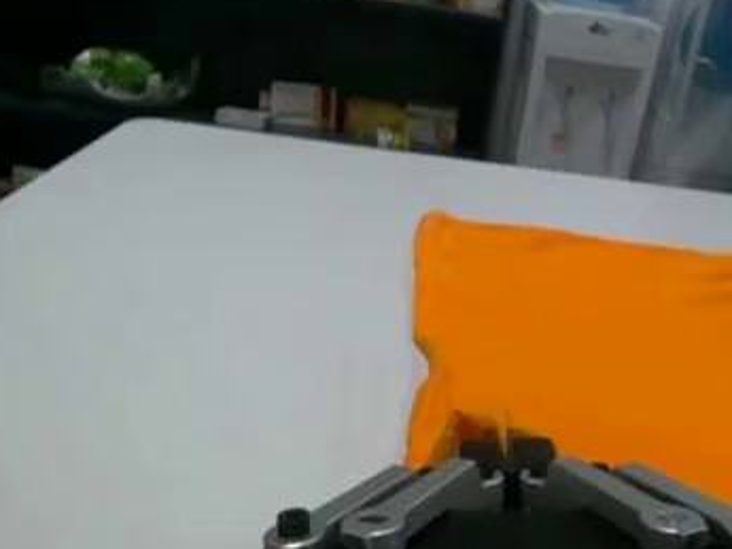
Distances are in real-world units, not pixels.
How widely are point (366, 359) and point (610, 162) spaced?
1480mm

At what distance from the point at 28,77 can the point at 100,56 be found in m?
0.275

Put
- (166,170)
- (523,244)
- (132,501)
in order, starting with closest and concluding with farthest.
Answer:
(132,501)
(523,244)
(166,170)

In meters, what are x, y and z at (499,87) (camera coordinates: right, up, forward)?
(0.376, 0.522, 1.922)

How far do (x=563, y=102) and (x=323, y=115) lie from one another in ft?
2.253

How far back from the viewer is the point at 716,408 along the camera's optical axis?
1.243ft

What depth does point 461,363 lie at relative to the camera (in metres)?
0.403

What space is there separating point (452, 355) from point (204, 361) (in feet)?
0.457

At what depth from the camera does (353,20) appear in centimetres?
197.8

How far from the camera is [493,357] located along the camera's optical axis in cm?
41.1

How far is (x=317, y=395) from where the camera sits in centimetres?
38.1

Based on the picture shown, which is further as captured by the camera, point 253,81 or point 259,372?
point 253,81

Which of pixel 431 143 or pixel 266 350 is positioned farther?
pixel 431 143

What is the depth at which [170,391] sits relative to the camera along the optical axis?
1.234ft

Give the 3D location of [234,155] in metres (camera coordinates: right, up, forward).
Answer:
(-0.123, 0.114, 0.694)

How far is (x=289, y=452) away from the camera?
34.0 centimetres

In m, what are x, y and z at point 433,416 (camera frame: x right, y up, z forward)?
(0.035, -0.073, 0.355)

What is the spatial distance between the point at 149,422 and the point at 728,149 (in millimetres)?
2082

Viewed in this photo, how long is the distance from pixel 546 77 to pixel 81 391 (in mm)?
1473

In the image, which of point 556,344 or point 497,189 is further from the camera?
point 497,189

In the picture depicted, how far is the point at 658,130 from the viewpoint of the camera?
6.485 feet

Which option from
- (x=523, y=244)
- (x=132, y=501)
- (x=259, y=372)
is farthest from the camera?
(x=523, y=244)

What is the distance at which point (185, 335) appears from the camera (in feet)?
1.385
